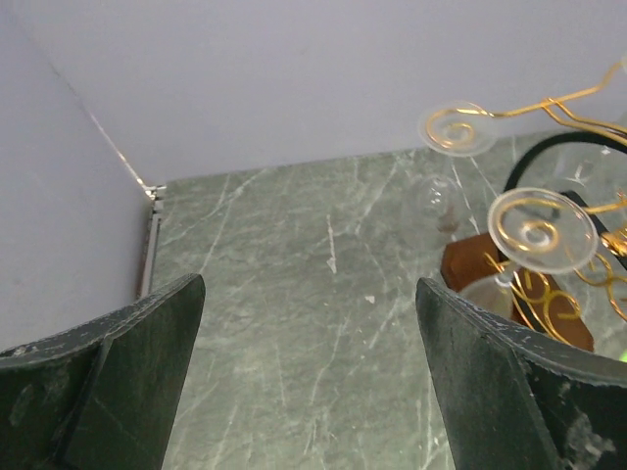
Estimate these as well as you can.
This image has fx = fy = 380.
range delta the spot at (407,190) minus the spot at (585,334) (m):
0.159
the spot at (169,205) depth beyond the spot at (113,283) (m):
0.115
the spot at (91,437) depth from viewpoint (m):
0.077
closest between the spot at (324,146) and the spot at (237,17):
spot at (237,17)
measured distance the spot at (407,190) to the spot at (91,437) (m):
0.604
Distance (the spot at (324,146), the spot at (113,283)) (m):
0.394
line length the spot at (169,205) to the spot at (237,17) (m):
0.329
